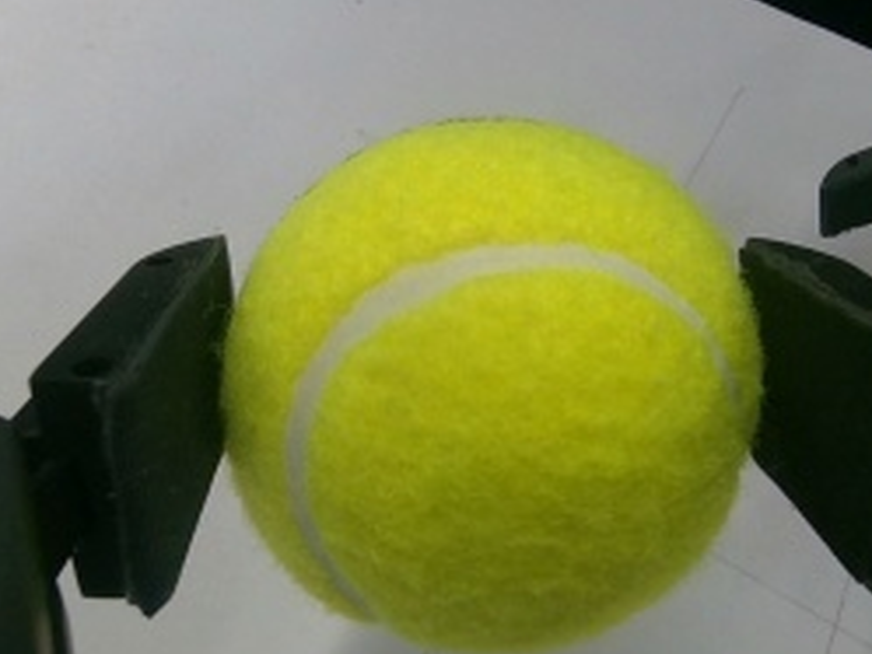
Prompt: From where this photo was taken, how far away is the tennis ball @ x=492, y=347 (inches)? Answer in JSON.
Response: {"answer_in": 3.1}

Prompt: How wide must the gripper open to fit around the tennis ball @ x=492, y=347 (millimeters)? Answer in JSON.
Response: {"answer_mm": 66}

